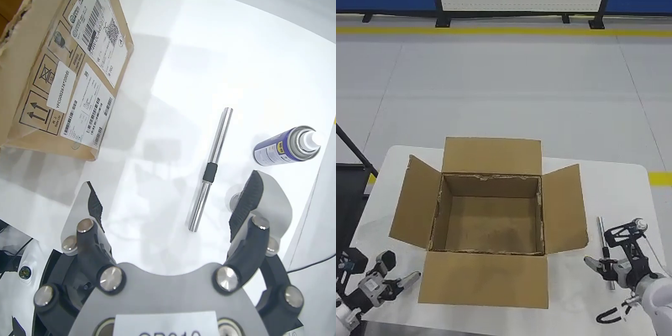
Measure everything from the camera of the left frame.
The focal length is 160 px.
How much jaw opening does the spray can at 285,149 require? Tell me briefly. For the spray can at 285,149, the width is 1.6 inches.
Can you tell how far the spray can at 285,149 is from the camera? Tell me briefly. The depth at the spray can at 285,149 is 7.6 inches.
Camera-to-metal rod at 211,169 range? Answer in a sentence. The estimated depth of the metal rod at 211,169 from the camera is 10.4 inches.
